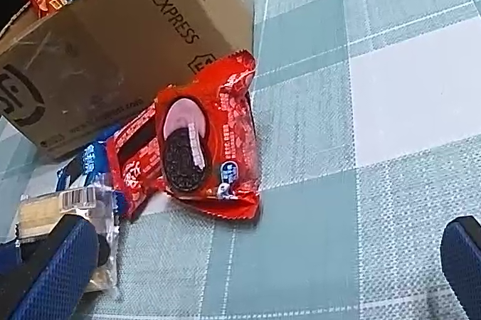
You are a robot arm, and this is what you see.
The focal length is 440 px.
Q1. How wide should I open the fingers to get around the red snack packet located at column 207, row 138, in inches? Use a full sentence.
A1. The estimated width of the red snack packet located at column 207, row 138 is 2.0 inches.

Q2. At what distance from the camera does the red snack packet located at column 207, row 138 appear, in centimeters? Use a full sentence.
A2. Looking through the camera, the red snack packet located at column 207, row 138 is about 19.7 centimeters away.

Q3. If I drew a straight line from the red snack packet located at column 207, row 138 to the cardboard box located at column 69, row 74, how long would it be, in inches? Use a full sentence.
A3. Measured in 3D, the distance from the red snack packet located at column 207, row 138 to the cardboard box located at column 69, row 74 is 5.2 inches.

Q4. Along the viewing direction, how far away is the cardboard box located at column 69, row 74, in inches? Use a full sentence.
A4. The cardboard box located at column 69, row 74 is at a depth of 10.6 inches.

